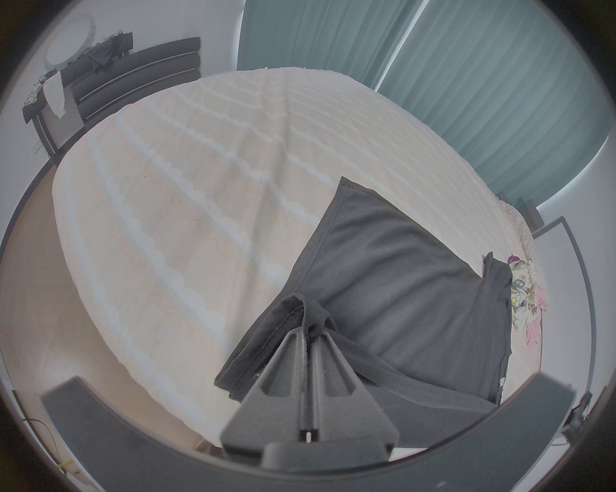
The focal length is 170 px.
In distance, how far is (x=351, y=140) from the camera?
1.030 feet

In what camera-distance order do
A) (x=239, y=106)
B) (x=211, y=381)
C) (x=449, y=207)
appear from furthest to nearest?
(x=449, y=207), (x=239, y=106), (x=211, y=381)

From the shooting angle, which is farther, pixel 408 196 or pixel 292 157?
pixel 408 196

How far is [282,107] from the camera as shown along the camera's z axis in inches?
11.97

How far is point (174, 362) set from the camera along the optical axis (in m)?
0.100

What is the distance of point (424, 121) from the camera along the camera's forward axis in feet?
3.151

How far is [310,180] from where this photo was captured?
0.735 feet

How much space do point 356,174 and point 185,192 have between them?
0.252 metres

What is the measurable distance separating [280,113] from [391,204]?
0.935 feet

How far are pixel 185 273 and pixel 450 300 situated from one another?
0.349m

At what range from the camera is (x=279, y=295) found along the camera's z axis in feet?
0.491

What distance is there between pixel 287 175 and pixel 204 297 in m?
0.180

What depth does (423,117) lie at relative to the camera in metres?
0.939

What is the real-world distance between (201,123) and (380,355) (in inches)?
17.09

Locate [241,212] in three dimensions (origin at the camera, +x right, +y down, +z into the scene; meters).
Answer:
(-0.072, -0.037, 0.176)

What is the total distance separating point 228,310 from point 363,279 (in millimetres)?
138

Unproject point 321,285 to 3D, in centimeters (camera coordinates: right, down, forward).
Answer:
(1.4, 3.8, 16.1)

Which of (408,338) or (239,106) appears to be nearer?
(408,338)

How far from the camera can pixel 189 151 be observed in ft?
0.630

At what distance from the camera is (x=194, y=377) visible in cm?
10.1

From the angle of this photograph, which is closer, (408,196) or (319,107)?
(408,196)

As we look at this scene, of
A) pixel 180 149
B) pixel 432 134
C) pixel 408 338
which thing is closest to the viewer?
pixel 408 338

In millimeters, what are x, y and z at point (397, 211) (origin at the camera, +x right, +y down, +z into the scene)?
(140, -54, 239)
